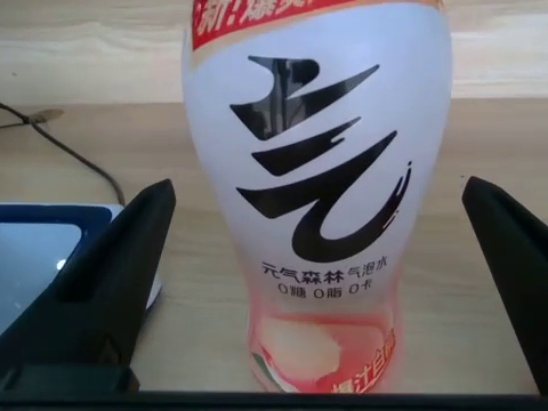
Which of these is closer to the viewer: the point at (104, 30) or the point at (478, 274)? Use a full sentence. Between the point at (104, 30) and the point at (478, 274), the one more in the foreground is the point at (478, 274).
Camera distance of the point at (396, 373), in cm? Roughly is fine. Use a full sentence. Relative to the camera, the point at (396, 373) sits at a depth of 15 cm.
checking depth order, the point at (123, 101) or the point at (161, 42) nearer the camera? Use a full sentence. Comparing the point at (123, 101) and the point at (161, 42), the smaller distance from the camera belongs to the point at (161, 42).
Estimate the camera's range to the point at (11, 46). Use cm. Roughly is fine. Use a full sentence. The depth of the point at (11, 46) is 42 cm.
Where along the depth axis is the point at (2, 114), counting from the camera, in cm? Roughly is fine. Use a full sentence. The point at (2, 114) has a depth from the camera of 46 cm.
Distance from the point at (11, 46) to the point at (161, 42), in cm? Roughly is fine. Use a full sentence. Measured point to point, the point at (161, 42) and the point at (11, 46) are 18 cm apart.
